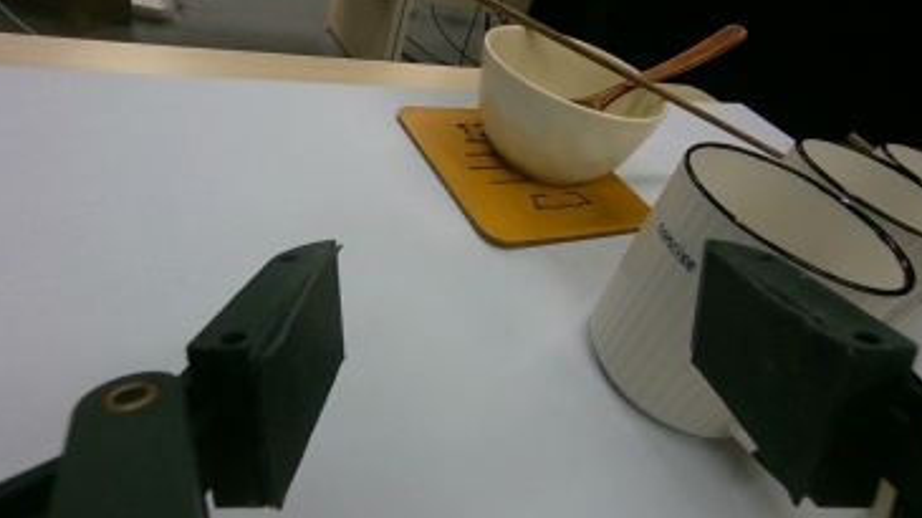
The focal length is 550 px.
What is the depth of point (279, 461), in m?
0.069
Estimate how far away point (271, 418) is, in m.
0.066
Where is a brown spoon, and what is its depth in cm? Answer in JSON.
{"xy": [728, 36], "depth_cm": 36.7}
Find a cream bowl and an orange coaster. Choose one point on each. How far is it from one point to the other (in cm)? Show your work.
Cream bowl: pixel (562, 140), depth ≈ 30.5 cm
Orange coaster: pixel (524, 213), depth ≈ 31.5 cm
Difference in the image plane ≈ 4.5 cm
Depth difference = 31.5 − 30.5 = 1.0 cm
Total distance = √(difference in the image plane² + depth difference²) = √(4.5² + 1.0²) = 4.6 cm
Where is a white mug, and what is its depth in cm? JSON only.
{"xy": [711, 203], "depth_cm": 18.5}
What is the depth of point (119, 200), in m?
0.233
